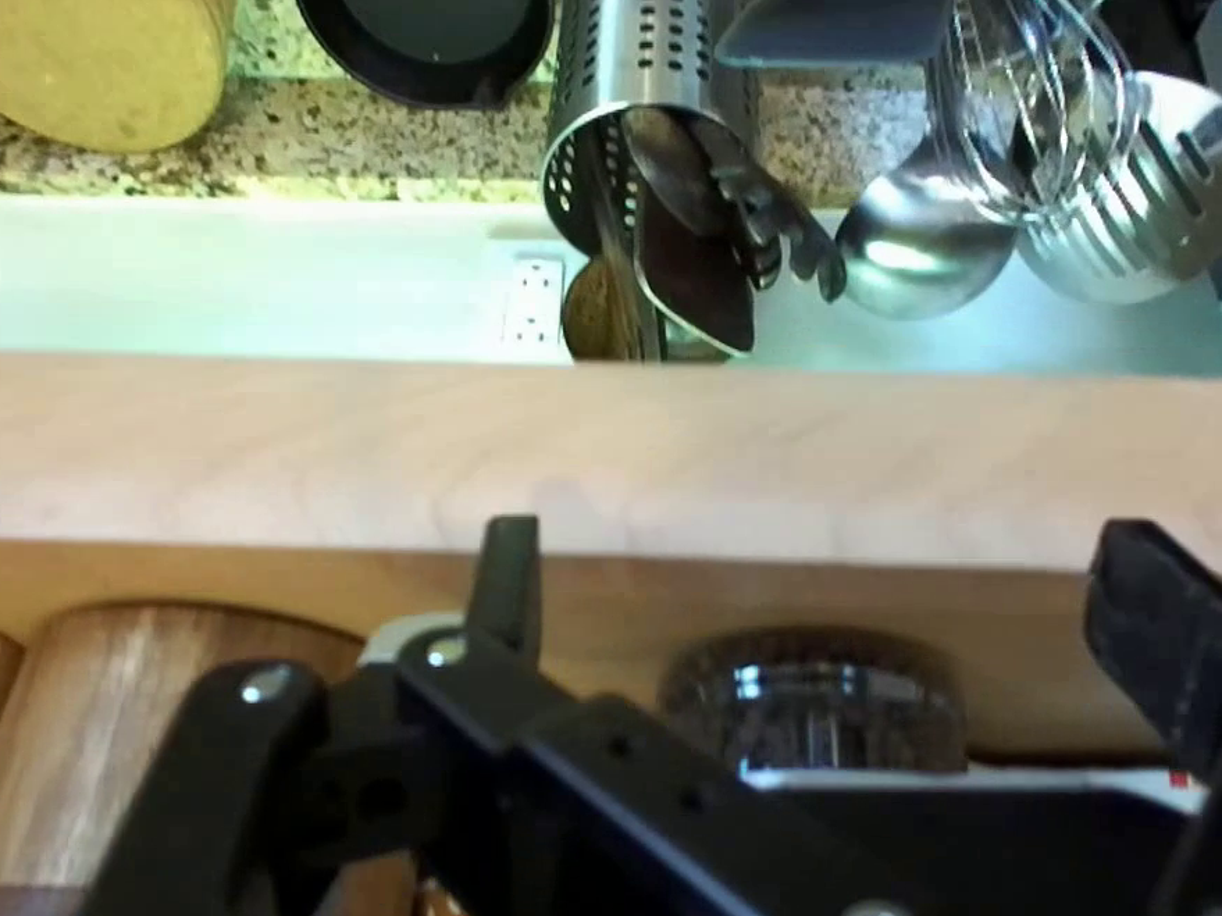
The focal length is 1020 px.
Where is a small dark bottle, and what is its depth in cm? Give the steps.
Pixel: (812, 699)
Edge pixels: (656, 694), (962, 701)
Size in pixels = sqrt((962 - 656)**2 + (701 - 694)**2) = 306 px
Actual size ~ 6.6 cm
Distance from the camera = focal length * actual size / size in pixels = 1020 * 6.6 / 306 = 22.0 cm
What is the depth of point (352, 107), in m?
0.683
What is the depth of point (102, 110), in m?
0.631
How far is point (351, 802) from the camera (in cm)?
11.3
